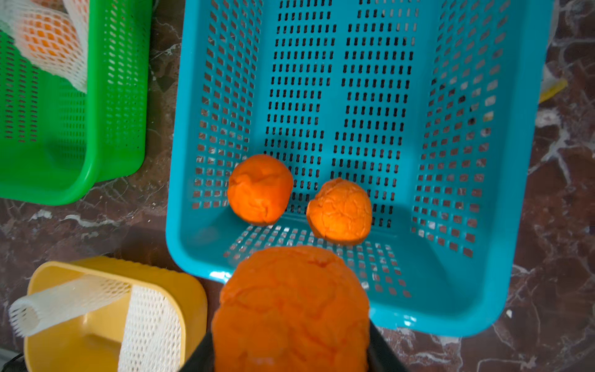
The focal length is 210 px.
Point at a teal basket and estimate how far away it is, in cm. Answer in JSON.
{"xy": [387, 95], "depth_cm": 24.7}
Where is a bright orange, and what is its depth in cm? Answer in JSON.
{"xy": [292, 322], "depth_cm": 6.2}
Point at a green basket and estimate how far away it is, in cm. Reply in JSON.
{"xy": [73, 136], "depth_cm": 34.2}
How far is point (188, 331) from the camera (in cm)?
23.9
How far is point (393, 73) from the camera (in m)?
0.243
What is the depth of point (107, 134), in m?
0.243
